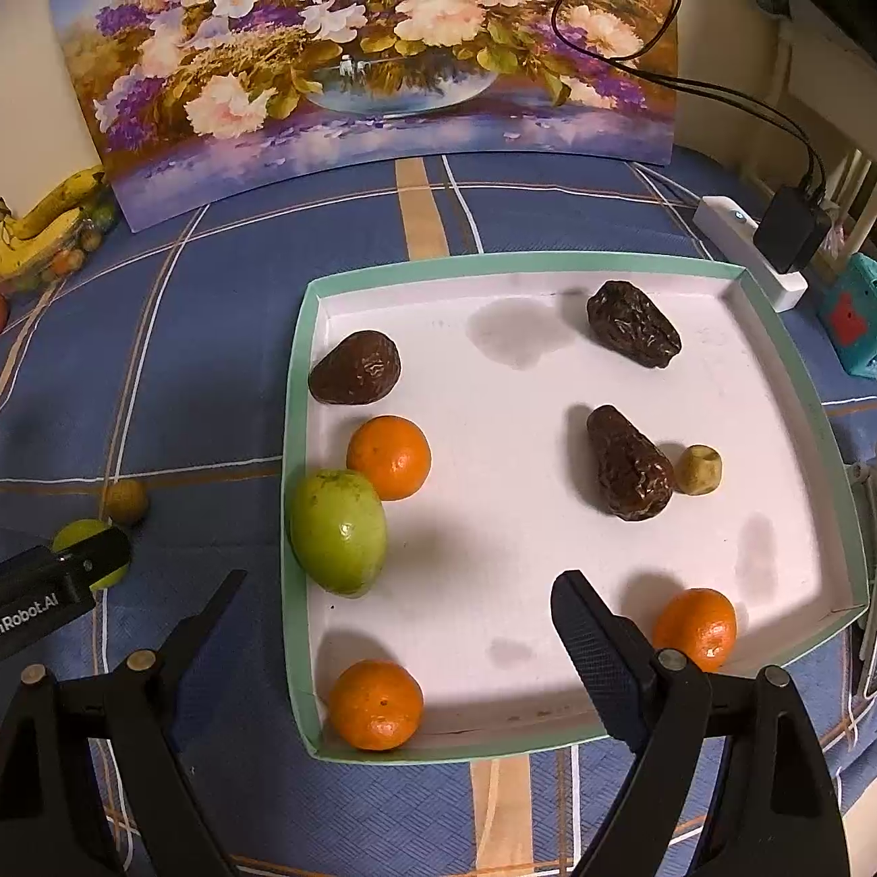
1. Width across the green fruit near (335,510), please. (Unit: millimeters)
Around 35 millimeters, I'd say.
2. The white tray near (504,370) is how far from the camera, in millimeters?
About 202 millimeters.
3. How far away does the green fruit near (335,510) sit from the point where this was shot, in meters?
The depth is 0.142 meters.
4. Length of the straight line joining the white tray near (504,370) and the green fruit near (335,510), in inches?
Straight line: 4.5 inches.
